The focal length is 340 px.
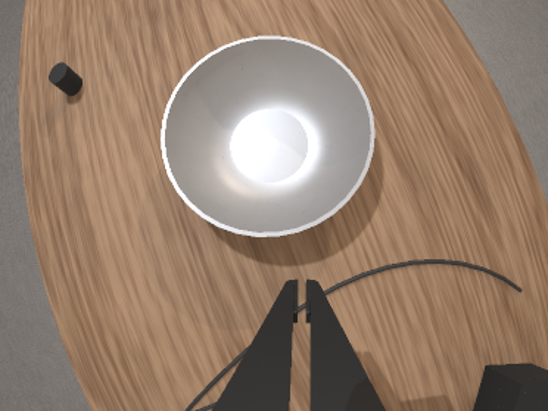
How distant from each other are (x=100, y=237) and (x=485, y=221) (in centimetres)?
34.9

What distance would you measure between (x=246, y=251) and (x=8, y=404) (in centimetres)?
163.6

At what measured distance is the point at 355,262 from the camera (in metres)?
0.27

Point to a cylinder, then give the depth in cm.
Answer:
(65, 78), 27.0 cm

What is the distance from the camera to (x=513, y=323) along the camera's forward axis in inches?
9.80

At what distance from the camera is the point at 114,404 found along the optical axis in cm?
25.5

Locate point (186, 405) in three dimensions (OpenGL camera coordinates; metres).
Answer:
(-0.079, -0.176, -0.254)

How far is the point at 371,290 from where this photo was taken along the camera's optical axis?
261 mm

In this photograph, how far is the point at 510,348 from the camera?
0.25 metres

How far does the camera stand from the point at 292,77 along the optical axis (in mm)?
267

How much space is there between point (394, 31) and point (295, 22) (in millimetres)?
101

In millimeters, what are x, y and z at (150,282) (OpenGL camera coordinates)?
(-105, -66, -269)

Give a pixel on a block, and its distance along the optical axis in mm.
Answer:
[517, 402], 184 mm

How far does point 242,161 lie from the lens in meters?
0.28

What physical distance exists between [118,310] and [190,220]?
10.6 cm

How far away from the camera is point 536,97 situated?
107.1 centimetres

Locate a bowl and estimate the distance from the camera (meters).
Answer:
[267, 136], 0.277 meters
